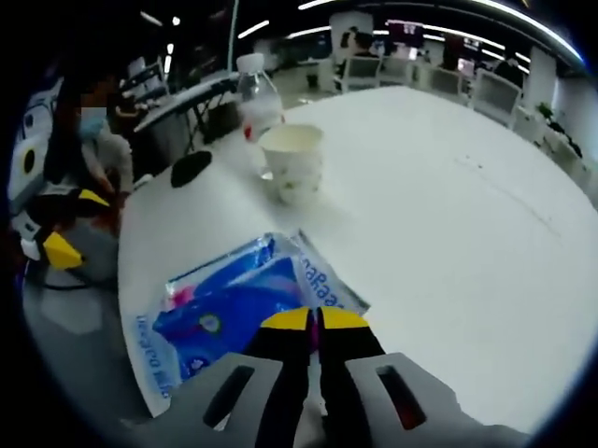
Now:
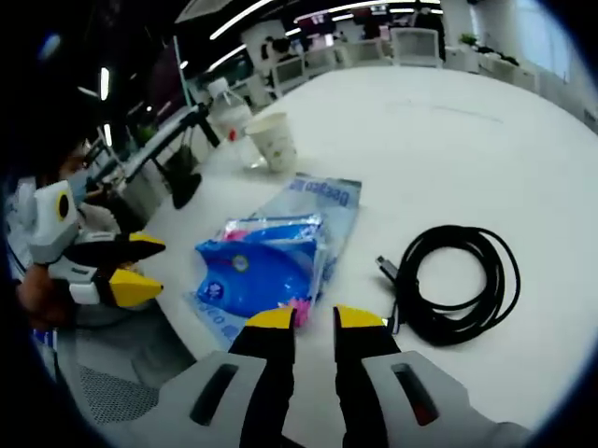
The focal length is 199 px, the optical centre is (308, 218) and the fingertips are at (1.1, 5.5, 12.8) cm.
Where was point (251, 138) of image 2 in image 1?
[263, 152]
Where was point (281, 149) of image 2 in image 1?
[297, 183]
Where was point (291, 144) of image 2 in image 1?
[314, 179]
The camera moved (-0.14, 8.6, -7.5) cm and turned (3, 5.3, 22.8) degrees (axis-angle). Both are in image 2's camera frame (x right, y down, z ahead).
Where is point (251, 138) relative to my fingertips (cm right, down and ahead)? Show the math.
Same point in image 1: (263, 152)
Lens distortion: too large to triangulate
Depth ~ 26.7 cm
Right of the camera ~ -8.3 cm
Down from the camera ~ -11.8 cm
Offset = (right, down, depth) - fingertips = (-8.3, -11.8, 26.7) - (1.1, 5.5, 12.8) = (-9.4, -17.3, 13.9) cm
Between the fingers? no
